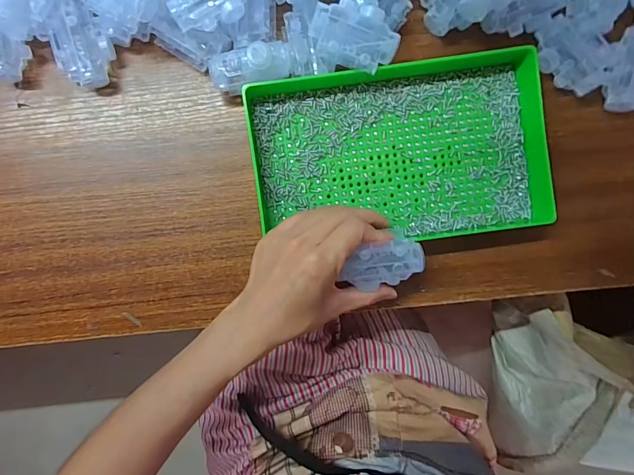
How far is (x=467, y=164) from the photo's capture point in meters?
0.359

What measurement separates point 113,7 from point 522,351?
0.607 m

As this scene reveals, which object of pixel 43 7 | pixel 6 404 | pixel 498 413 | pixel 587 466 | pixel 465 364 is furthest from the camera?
pixel 6 404

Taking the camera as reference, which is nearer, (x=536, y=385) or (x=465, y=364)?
(x=536, y=385)

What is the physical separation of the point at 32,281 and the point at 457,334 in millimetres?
696

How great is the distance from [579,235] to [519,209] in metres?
0.064

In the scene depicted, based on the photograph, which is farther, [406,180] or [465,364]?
[465,364]

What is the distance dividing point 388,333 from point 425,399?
0.269ft

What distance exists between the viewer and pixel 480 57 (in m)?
0.347

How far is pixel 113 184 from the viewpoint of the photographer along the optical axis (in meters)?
0.350

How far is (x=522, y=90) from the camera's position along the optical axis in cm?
34.9

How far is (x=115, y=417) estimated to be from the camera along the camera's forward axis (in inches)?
12.06

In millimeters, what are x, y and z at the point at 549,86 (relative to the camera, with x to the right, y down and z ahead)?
(215, -140, 379)

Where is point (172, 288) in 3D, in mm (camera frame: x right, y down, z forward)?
(-135, 47, 357)

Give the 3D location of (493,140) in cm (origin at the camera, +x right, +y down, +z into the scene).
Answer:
(15.6, -8.7, 36.0)

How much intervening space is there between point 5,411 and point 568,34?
139.1cm

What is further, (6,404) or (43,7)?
(6,404)

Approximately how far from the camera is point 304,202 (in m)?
0.350

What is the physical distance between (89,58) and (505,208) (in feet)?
1.259

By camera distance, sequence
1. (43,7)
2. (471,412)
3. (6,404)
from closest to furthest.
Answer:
(43,7) < (471,412) < (6,404)

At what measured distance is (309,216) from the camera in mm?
315

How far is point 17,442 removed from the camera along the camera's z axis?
1.037 meters

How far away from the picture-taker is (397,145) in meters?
0.355
